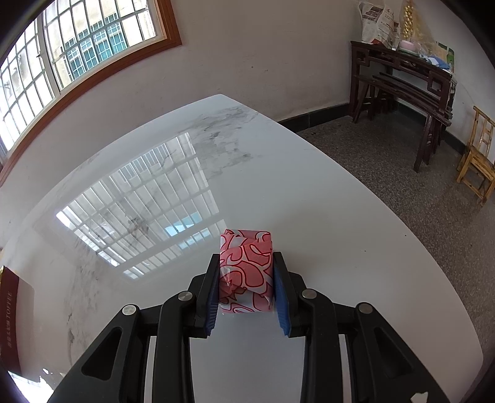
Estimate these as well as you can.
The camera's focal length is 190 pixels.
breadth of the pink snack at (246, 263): 28 mm
